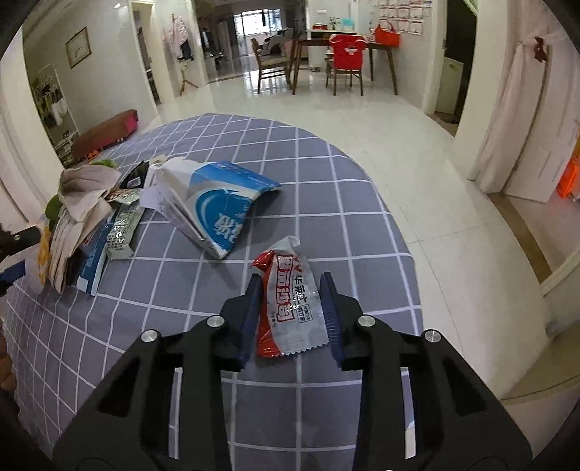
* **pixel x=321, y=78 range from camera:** 2981 mm
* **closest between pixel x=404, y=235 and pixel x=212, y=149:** pixel x=212, y=149
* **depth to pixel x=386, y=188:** 1183 mm
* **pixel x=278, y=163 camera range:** 195 mm
